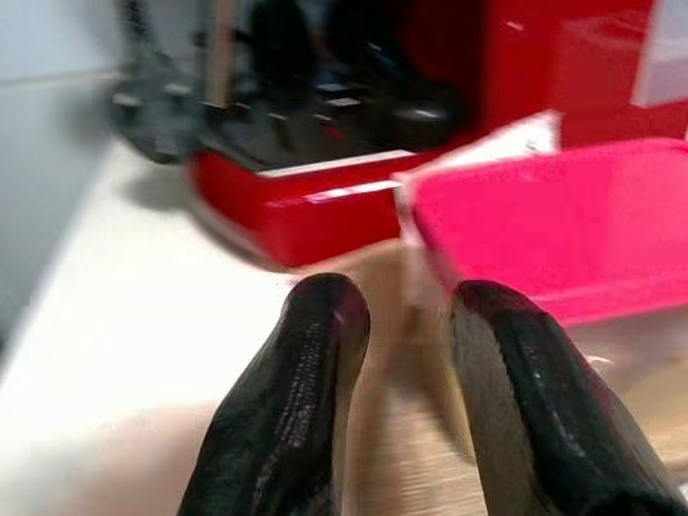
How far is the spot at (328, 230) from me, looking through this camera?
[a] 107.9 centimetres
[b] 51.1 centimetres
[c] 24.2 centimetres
[c]
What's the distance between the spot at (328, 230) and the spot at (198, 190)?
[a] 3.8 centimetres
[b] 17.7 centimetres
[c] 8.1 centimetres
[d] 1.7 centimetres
[c]
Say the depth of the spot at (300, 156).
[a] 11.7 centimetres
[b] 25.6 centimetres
[b]
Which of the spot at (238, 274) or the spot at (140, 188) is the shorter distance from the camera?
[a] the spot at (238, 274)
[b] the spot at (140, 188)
[a]
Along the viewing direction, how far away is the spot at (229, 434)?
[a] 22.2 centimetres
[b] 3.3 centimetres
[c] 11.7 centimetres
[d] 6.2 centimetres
[d]
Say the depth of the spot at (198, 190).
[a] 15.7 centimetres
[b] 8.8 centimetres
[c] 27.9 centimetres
[c]
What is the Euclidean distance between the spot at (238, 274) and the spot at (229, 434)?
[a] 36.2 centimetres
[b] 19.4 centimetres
[b]
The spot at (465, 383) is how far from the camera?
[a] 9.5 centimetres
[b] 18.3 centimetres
[a]
